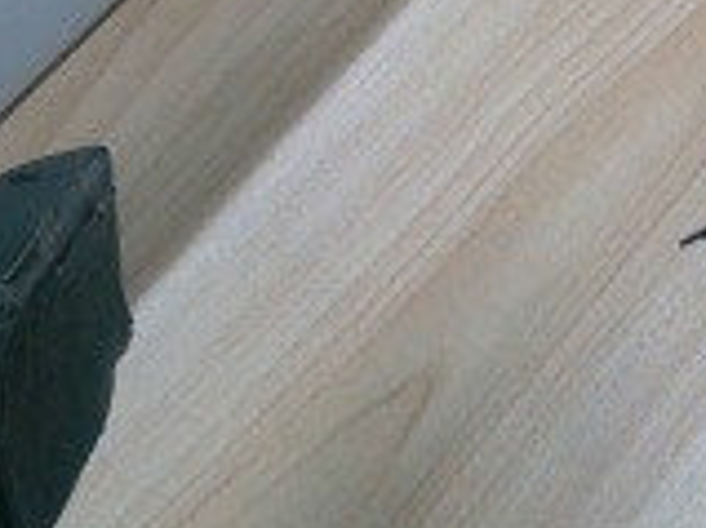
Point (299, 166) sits 18.4 centimeters from the camera.
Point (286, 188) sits 18.3 centimeters from the camera.
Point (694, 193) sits 18.4 centimeters from the camera.
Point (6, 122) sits 18.6 centimeters from the camera.
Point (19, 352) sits 7.7 centimeters from the camera.
